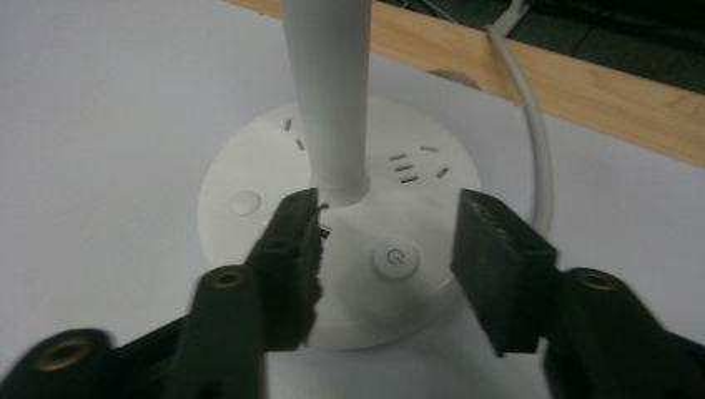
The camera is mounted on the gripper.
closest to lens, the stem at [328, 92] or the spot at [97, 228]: The stem at [328, 92]
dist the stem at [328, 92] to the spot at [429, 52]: 0.22 metres
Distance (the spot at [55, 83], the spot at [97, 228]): 0.13 metres
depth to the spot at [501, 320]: 0.07 metres
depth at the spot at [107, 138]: 0.21 metres
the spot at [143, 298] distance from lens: 0.15 metres
